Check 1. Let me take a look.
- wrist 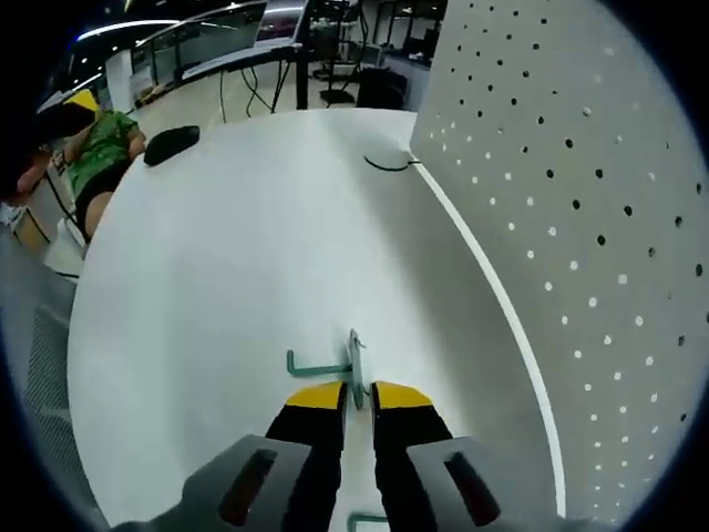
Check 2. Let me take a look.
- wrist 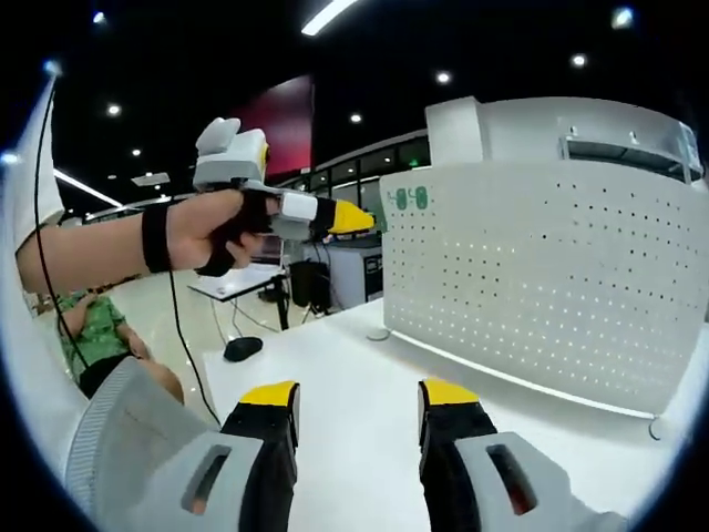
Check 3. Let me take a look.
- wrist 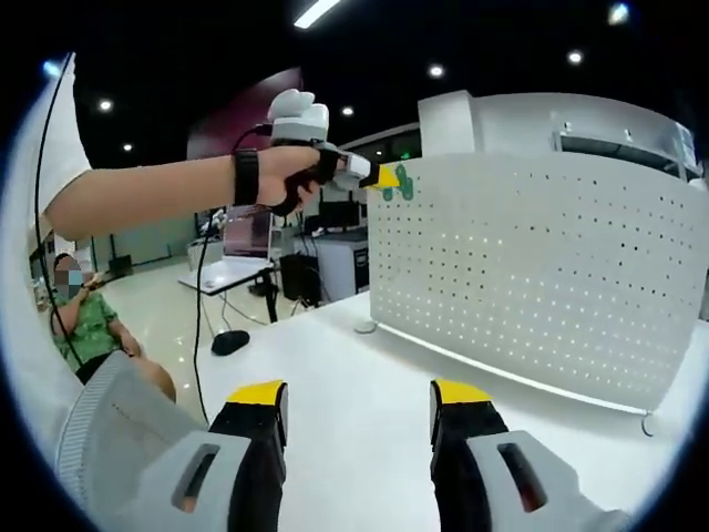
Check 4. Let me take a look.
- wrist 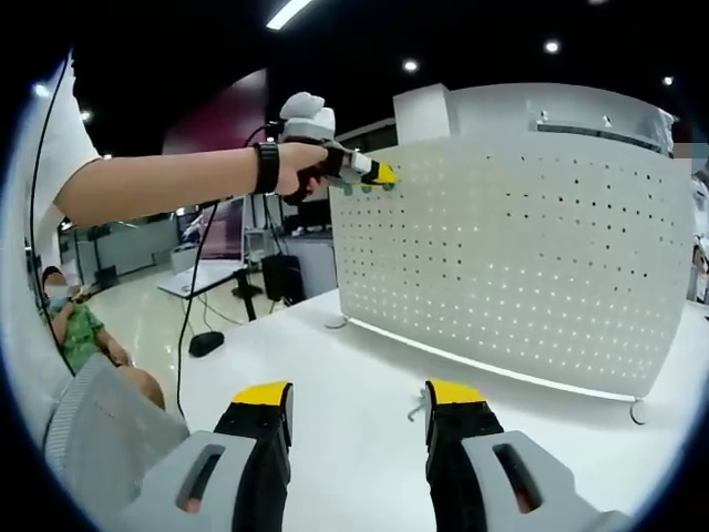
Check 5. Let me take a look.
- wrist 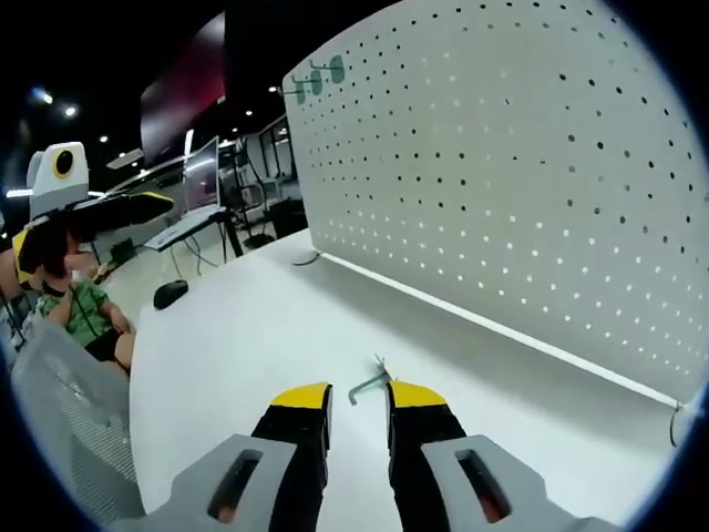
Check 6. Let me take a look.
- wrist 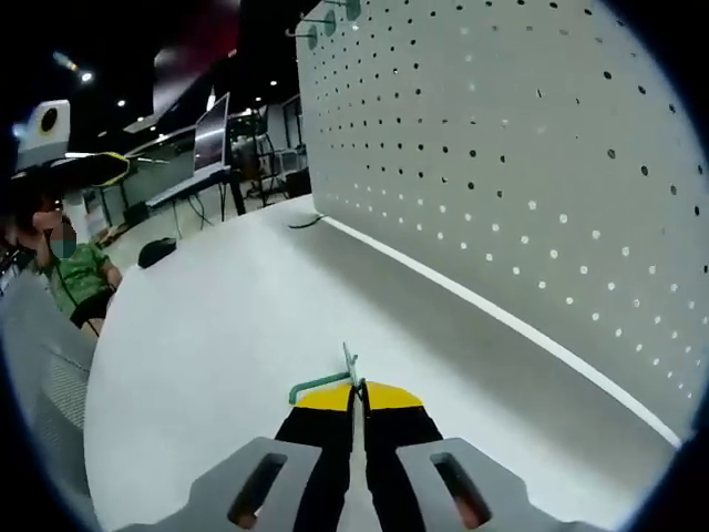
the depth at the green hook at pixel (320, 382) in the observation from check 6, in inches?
That's 5.7in.
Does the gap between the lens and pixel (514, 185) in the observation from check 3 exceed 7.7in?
Yes
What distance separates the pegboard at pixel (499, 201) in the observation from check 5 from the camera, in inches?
Around 6.7in.
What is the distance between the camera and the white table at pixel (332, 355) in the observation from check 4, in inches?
17.1in, roughly.
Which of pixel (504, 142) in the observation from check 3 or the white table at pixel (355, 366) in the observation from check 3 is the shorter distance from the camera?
The white table at pixel (355, 366) in the observation from check 3.
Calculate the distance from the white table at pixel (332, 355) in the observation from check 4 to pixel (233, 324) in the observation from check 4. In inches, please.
Estimated: 87.2in.
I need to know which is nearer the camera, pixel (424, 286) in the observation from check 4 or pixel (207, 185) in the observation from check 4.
Pixel (207, 185) in the observation from check 4 is nearer.
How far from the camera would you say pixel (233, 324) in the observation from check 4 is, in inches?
The camera is 86.6in from pixel (233, 324) in the observation from check 4.
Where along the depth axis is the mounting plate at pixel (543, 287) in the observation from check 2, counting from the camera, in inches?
Maybe 10.7in.
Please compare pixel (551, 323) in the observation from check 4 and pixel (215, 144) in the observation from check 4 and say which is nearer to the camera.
I'd say pixel (551, 323) in the observation from check 4.
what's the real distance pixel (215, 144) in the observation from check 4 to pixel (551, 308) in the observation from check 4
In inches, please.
About 36.7in, straight-line.
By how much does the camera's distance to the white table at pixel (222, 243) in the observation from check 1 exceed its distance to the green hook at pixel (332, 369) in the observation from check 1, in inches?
1.5in, approximately.
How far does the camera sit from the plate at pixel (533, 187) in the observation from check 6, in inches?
4.5in from the camera.
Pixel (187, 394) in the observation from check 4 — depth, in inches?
11.6in or so.
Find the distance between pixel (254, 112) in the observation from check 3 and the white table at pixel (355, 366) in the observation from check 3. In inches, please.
approx 30.8in
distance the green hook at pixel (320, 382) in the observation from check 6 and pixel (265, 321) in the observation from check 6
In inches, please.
About 3.3in apart.
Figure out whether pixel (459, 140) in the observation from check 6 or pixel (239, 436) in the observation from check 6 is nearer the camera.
That would be pixel (239, 436) in the observation from check 6.
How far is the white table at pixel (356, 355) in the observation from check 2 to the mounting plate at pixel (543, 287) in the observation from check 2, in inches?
Approximately 15.0in.
